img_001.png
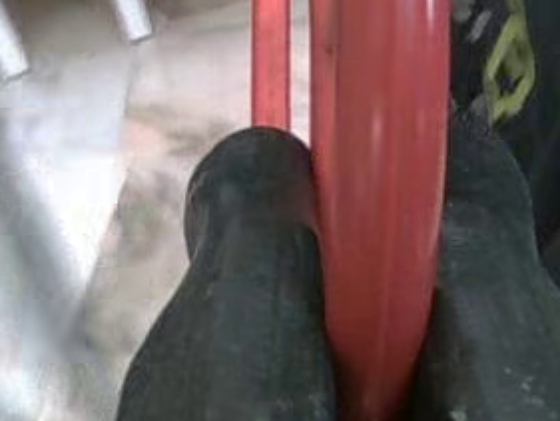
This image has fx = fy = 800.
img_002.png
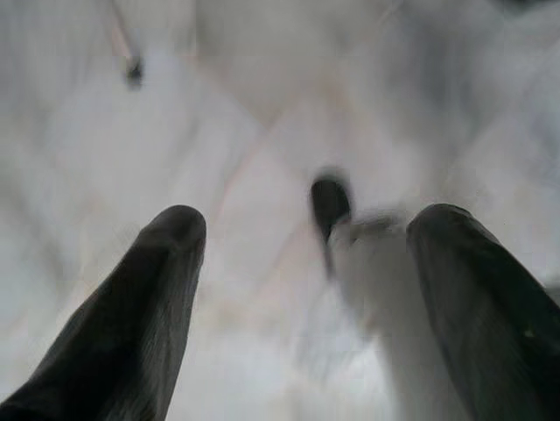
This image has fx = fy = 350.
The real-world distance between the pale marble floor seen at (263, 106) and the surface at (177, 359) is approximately 56.8 centimeters.
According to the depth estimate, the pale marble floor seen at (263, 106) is 60.4 centimeters from the camera.
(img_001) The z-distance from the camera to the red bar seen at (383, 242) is 6.0 centimeters.
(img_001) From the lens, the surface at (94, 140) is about 109.5 centimeters away.
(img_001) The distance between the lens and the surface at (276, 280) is 6.5 centimeters.
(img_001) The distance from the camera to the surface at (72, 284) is 97.6 centimeters.
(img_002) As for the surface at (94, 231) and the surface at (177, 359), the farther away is the surface at (94, 231).
